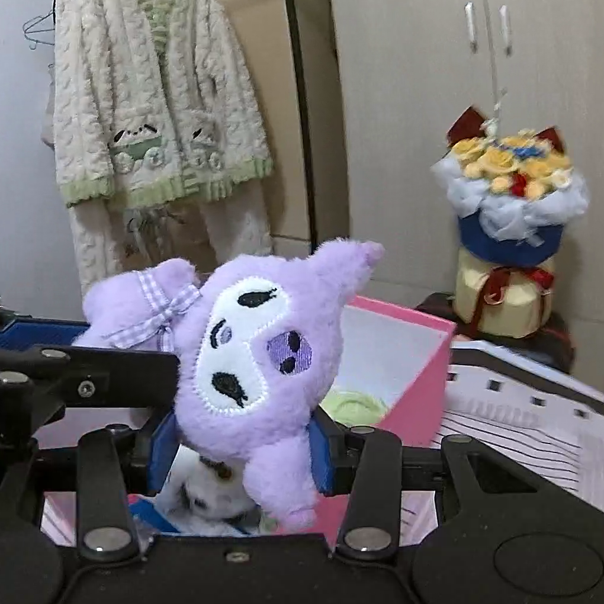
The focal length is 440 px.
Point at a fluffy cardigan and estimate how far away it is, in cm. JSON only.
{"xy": [158, 119], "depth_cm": 94.2}
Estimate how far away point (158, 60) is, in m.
0.931
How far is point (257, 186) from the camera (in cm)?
123.7
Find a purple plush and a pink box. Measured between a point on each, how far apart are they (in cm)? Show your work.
Purple plush: at (260, 341), depth ~ 14.3 cm
Pink box: at (395, 357), depth ~ 36.1 cm
Gap in the image plane ~ 13.2 cm
Depth gap = 36.1 - 14.3 = 21.8 cm
Straight-line distance = sqrt(gap in the image plane**2 + depth gap**2) = sqrt(13.2**2 + 21.8**2) = 25.5 cm
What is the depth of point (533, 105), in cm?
65.2
